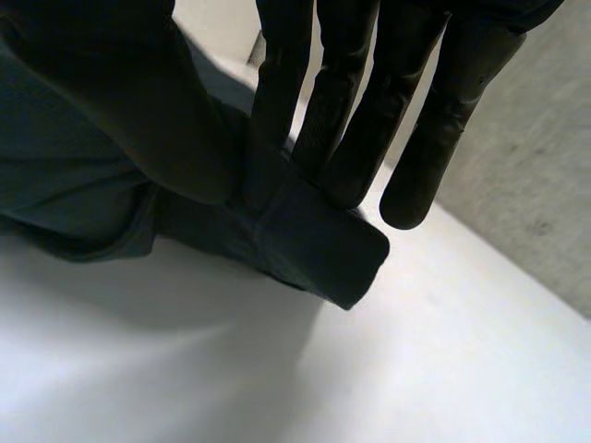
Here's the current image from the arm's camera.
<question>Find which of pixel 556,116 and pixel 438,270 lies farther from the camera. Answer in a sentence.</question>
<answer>Pixel 556,116 is further away.</answer>
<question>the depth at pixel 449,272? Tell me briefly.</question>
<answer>Roughly 46.4 cm.</answer>
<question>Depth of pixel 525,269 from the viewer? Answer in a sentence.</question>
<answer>Its depth is about 59.5 cm.</answer>
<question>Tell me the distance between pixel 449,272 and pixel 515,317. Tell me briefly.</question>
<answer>9.6 cm</answer>
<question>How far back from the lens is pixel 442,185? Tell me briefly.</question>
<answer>Approximately 67.4 cm.</answer>
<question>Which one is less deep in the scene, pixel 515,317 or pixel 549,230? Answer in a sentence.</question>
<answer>The closer one is pixel 515,317.</answer>
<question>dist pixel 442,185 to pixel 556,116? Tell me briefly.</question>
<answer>19.9 cm</answer>
